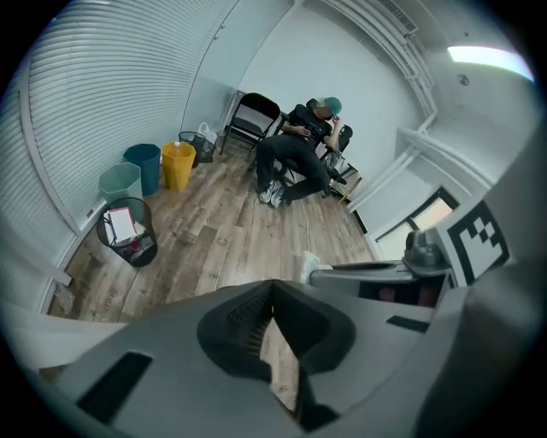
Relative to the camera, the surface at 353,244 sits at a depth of 167 cm.
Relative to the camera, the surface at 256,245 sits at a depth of 86 cm.
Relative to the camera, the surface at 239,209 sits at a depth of 98 cm.
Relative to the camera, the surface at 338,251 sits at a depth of 134 cm.
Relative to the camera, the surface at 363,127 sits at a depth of 157 cm.
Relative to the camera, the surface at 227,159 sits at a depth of 132 cm.
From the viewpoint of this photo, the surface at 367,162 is 200 cm away.
